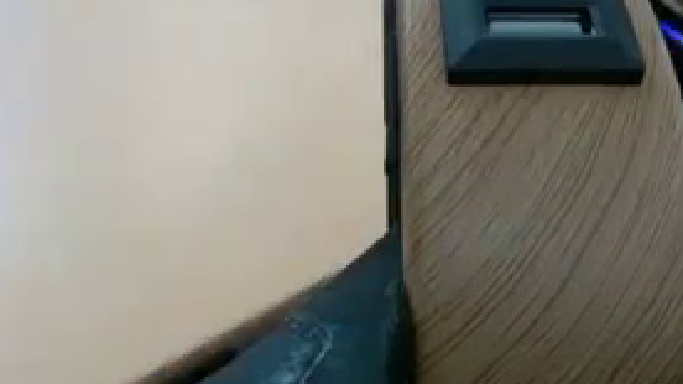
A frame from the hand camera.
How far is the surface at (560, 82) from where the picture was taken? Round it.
9 centimetres.

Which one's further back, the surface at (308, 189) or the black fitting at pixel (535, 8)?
The surface at (308, 189).

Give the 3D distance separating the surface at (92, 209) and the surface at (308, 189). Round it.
21 centimetres.

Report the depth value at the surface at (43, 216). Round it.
77 centimetres.

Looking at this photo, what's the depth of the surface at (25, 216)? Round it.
76 centimetres.

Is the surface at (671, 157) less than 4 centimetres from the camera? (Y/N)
N.

